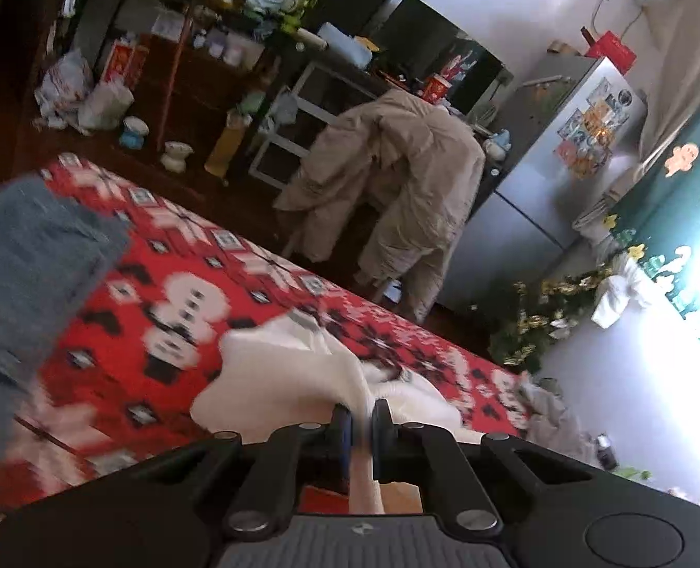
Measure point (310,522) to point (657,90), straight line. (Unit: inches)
Roughly 77.3 inches.

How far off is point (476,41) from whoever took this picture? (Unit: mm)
It's roughly 1558 millimeters from the lens.

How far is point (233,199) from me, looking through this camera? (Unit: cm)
Around 156.6 centimeters.

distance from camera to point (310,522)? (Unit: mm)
Close to 58 millimeters.

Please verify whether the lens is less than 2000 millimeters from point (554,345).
yes

